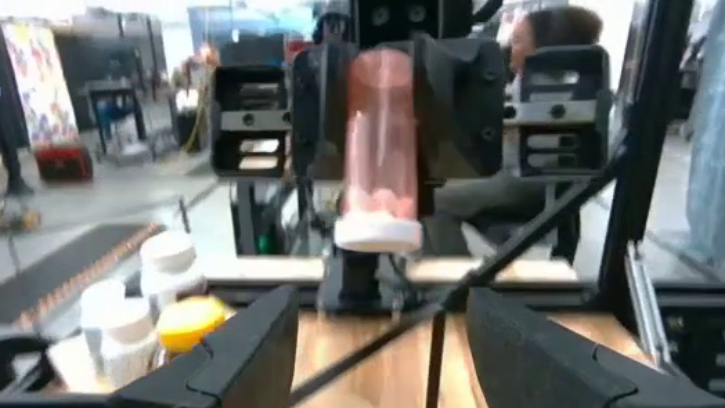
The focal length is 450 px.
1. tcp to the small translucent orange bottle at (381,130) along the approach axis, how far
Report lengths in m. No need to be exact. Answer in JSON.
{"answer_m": 0.07}
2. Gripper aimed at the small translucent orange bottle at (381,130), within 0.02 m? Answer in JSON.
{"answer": false}
